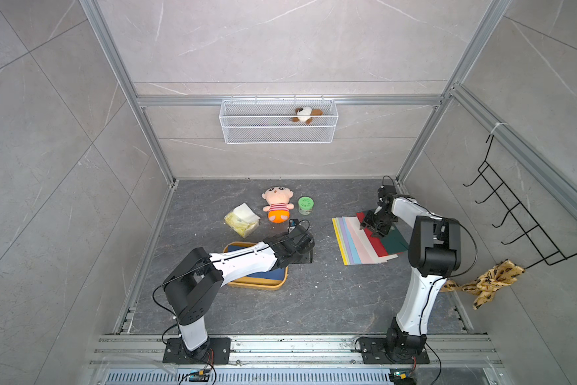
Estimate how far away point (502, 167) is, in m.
0.731
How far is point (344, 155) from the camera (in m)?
1.154
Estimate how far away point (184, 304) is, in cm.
46.0
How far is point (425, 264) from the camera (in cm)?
56.1
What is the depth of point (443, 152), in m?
0.982
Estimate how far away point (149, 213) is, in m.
1.065
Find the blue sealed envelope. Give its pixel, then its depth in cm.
(278, 273), 87.2 cm
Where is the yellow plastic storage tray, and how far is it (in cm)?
(266, 280), 86.5 cm
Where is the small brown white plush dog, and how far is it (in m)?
(300, 111), 0.893 m
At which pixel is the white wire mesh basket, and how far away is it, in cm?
(295, 120), 90.2 cm
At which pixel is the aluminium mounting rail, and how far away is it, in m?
(476, 350), 0.761 m
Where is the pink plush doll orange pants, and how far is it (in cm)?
(278, 197), 105.0 cm
